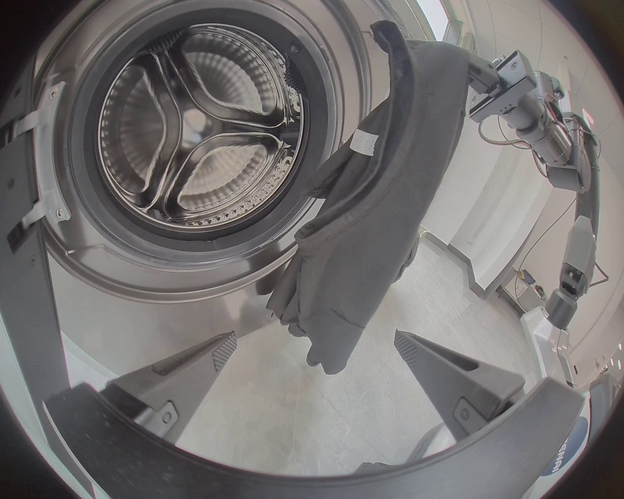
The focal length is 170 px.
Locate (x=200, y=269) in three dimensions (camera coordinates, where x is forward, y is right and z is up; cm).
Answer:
(21.4, -15.8, -2.9)

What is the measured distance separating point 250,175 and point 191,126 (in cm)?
22.6

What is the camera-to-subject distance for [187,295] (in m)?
0.218

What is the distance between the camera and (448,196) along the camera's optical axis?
164.9 centimetres

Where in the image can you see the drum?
(194, 129)

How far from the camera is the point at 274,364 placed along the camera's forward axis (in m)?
0.397

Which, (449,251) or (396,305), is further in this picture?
(449,251)

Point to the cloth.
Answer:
(370,215)

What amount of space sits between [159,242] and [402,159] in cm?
28.1

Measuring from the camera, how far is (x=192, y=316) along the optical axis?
0.246m

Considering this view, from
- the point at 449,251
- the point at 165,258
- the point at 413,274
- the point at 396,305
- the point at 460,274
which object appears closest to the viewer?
the point at 165,258

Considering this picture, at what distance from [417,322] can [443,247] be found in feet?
5.760

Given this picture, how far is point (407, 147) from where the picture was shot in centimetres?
11.7

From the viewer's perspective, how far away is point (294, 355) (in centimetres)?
43.8

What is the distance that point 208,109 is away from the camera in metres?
0.270

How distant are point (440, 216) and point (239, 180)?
89.74 inches

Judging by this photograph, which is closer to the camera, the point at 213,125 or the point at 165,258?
the point at 165,258

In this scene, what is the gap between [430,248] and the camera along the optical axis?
1719 millimetres

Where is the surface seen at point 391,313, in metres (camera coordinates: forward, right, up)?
(0.704, 0.371, -0.296)
